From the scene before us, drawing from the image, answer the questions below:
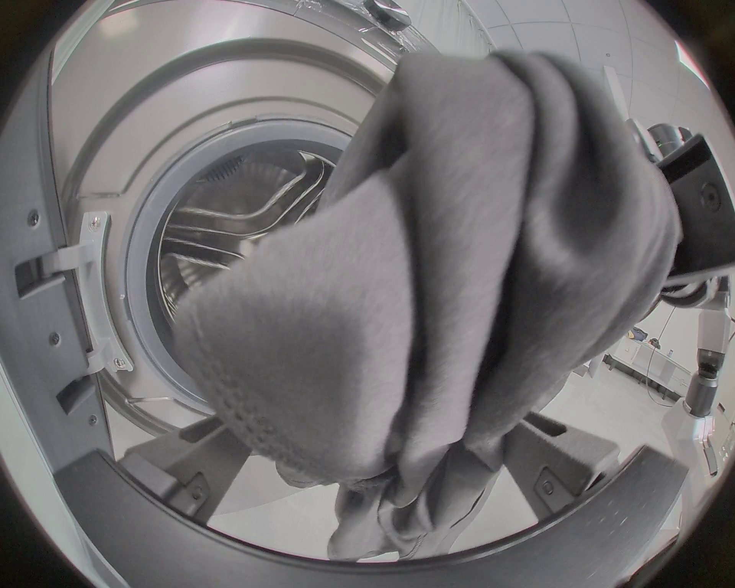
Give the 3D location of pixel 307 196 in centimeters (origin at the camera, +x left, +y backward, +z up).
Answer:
(13.5, -43.0, 22.6)

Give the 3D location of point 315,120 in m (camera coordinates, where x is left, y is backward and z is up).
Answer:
(0.041, -0.129, 0.143)

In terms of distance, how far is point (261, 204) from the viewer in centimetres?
36.5

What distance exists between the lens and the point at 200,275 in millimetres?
337

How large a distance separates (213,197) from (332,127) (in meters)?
0.328

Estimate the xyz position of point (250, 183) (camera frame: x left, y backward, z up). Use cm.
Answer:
(23.9, -34.8, 22.9)

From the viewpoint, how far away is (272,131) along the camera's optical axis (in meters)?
0.114

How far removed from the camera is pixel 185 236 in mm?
297

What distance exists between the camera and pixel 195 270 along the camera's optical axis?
0.328 m

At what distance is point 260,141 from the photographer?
0.371 feet

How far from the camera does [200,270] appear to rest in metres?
0.335

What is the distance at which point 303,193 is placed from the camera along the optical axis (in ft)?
1.378

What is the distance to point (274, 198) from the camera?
1.241 ft
